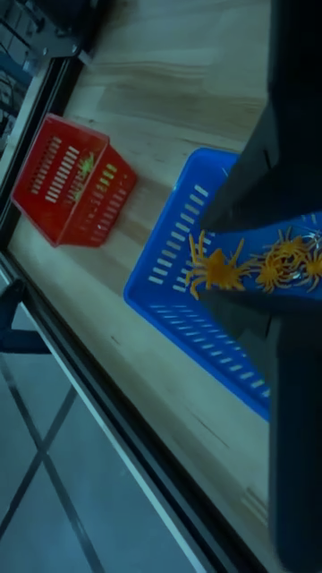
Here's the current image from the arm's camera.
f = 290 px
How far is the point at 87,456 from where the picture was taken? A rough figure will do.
Roughly 57 in from the viewpoint.
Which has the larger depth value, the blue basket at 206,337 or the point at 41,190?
The point at 41,190 is farther.
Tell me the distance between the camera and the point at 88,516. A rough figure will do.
Roughly 54 in from the viewpoint.
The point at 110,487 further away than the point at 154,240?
Yes
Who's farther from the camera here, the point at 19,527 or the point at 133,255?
The point at 19,527 is further.
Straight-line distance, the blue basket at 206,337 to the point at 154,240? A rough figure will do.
About 3 in apart.
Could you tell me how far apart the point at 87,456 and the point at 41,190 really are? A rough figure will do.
Close to 58 in.
